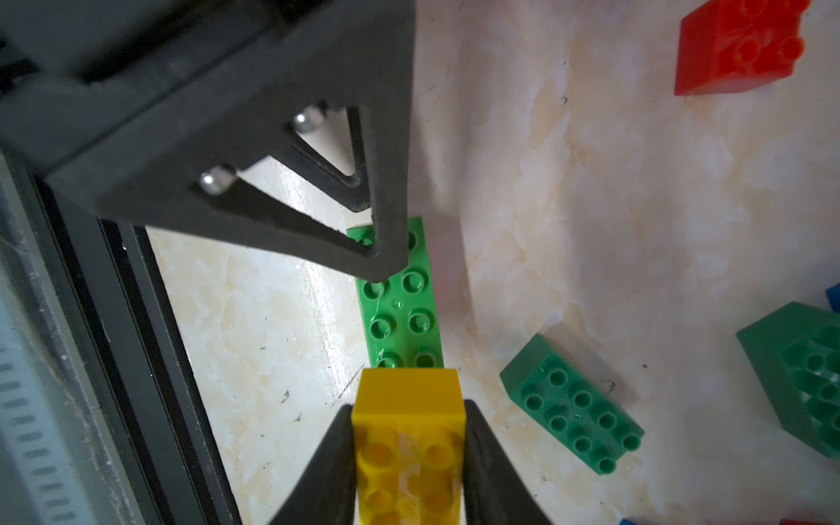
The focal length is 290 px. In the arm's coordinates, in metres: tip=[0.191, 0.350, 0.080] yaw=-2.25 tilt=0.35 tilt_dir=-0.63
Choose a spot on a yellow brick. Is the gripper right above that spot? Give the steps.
Yellow brick: pixel (409, 416)
Spot straight below the gripper: (413, 424)
Gap right in the image: about 0.000 m
Gap up in the image: about 0.010 m
Image right, in the arm's axes = (cos(yaw), sin(yaw)) = (cos(-2.25), sin(-2.25)) = (-0.628, -0.778)
Image up, in the arm's axes = (-sin(yaw), cos(yaw)) = (0.778, -0.628)
Move = gap right * image right + gap up * image up = 0.000 * (-0.628, -0.778) + 0.010 * (0.778, -0.628) = (0.008, -0.006) m
Goal = tip + move = (0.191, 0.350) + (0.008, -0.006) = (0.199, 0.344) m
Length of the move = sqrt(0.008^2 + (-0.006)^2) = 0.010 m
Lined up (within 0.02 m)? 0.010 < 0.02, so yes
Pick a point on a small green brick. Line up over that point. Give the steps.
Small green brick: pixel (544, 383)
Spot straight below the gripper: (413, 424)
Gap right in the image: about 0.064 m
Gap up in the image: about -0.014 m, after correcting for the viewing angle (in raw pixels, the point is above the landing spot)
Image right, in the arm's axes = (cos(yaw), sin(yaw)) = (cos(-2.25), sin(-2.25)) = (-0.628, -0.778)
Image up, in the arm's axes = (-sin(yaw), cos(yaw)) = (0.778, -0.628)
Move = gap right * image right + gap up * image up = 0.064 * (-0.628, -0.778) + (-0.014) * (0.778, -0.628) = (-0.051, -0.041) m
Goal = tip + move = (0.191, 0.350) + (-0.051, -0.041) = (0.140, 0.309) m
Length of the move = sqrt((-0.051)^2 + (-0.041)^2) = 0.065 m
Lined up already (within 0.02 m)? 0.065 >= 0.02, so no
